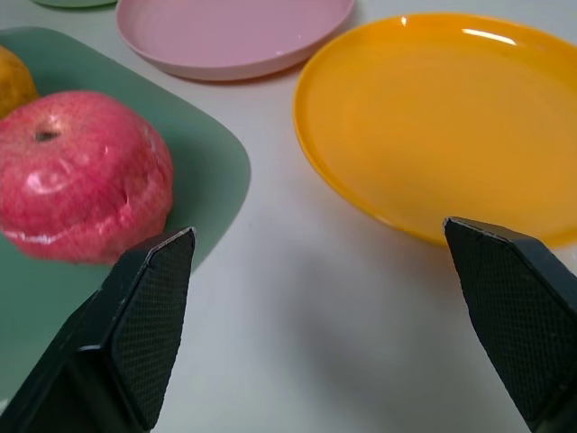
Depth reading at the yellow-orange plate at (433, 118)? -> 235 mm or so.
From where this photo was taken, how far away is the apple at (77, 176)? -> The depth is 133 mm.
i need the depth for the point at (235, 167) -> About 224 mm.
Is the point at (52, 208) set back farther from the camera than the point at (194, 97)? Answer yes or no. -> No
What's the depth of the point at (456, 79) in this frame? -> Roughly 255 mm.
